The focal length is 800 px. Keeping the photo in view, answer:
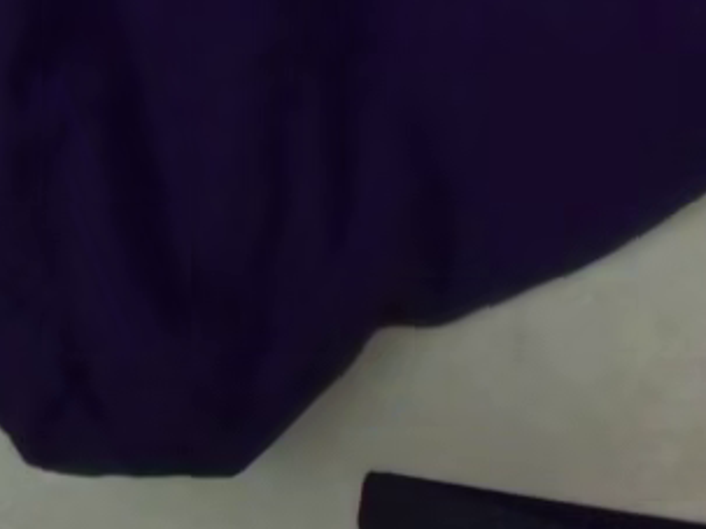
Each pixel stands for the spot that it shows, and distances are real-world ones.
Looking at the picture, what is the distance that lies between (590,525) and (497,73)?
0.087m

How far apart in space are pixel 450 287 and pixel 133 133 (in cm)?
6.4

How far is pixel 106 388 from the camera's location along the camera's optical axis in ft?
0.460

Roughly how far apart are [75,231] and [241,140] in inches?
1.26

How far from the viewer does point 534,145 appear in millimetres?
140

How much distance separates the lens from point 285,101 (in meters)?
0.131

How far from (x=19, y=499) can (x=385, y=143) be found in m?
0.135

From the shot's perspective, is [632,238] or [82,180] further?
[632,238]

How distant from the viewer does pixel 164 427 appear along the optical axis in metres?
0.144

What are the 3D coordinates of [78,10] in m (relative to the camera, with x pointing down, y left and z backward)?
(-0.043, 0.044, -0.122)

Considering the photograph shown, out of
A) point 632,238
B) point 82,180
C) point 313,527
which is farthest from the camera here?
point 313,527

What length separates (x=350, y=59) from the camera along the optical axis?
13.5 cm

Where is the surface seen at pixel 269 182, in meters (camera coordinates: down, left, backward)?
(-0.014, 0.014, -0.133)

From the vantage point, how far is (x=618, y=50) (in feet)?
0.433

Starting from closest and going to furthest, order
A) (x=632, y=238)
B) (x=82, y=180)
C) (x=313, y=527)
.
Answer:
(x=82, y=180) < (x=632, y=238) < (x=313, y=527)

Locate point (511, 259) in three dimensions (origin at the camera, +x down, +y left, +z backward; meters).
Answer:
(-0.001, -0.030, -0.149)

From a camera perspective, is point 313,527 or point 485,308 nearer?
point 485,308

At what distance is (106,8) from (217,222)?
0.041 m

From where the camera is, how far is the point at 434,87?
138mm

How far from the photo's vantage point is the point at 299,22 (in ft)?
0.422

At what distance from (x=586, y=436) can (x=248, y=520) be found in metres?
0.082

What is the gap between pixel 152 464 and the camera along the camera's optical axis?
0.152 meters
